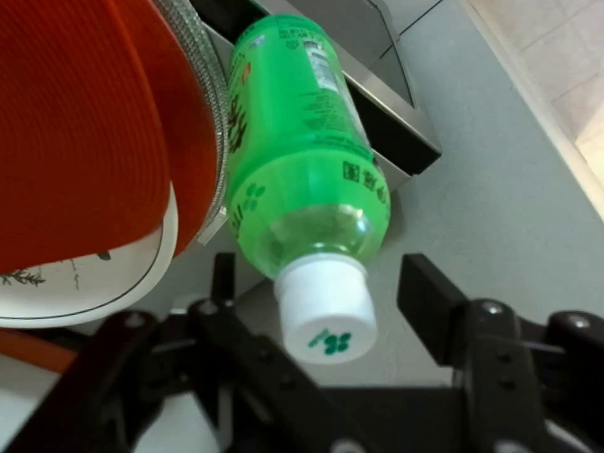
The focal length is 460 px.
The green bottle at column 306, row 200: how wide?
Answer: Maybe 6.1 centimeters.
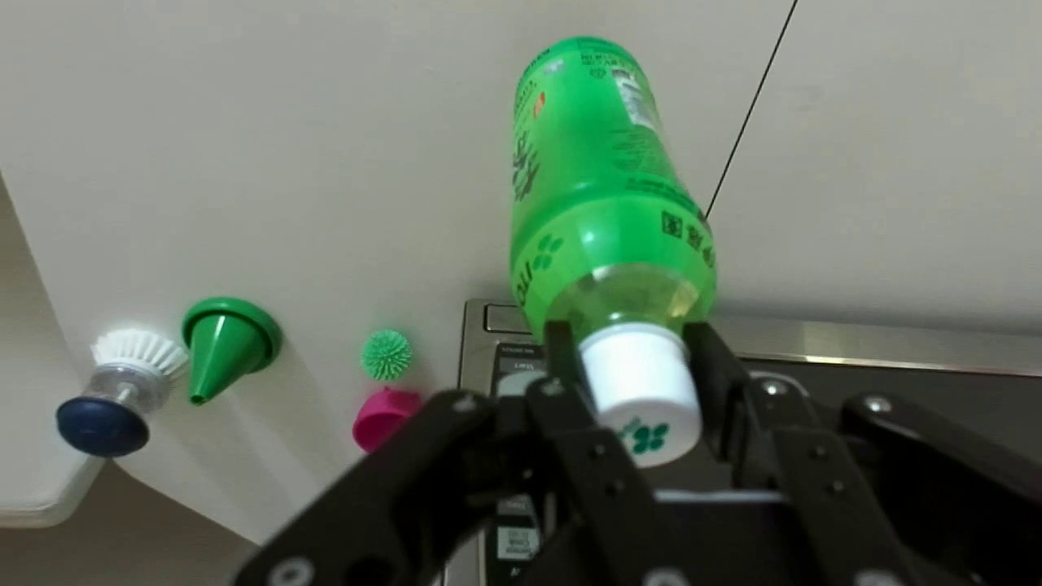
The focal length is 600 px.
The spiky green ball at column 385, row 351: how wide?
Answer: Maybe 3.6 centimeters.
